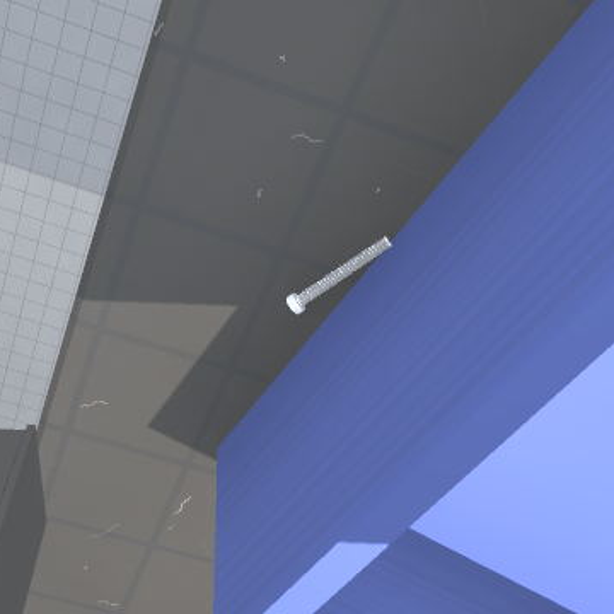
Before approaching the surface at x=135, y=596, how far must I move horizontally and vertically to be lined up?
5.0cm to the left / 10.6cm down

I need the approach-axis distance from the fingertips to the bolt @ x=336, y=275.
5.7cm

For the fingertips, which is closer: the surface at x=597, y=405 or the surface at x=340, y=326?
the surface at x=340, y=326

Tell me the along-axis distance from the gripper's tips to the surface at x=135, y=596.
6.6cm

